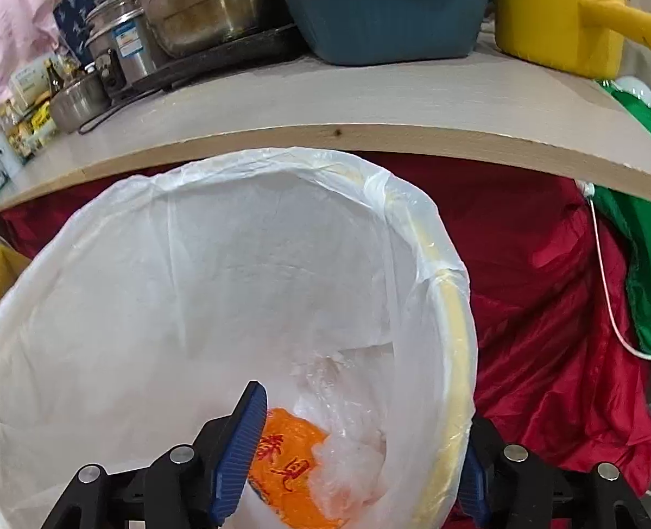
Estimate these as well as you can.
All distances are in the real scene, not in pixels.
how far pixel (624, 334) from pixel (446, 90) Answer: ~34.0 centimeters
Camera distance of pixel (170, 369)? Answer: It's 20.5 centimeters away.
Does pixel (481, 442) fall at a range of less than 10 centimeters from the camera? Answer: yes
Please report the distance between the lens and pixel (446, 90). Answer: 19.4 centimeters from the camera.
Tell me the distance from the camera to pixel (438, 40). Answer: Its depth is about 25.0 centimeters.
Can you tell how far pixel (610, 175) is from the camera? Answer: Approximately 11.9 centimeters.
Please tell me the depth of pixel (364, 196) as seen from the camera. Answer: About 13.3 centimeters from the camera.
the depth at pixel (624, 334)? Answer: It's about 27.1 centimeters away.
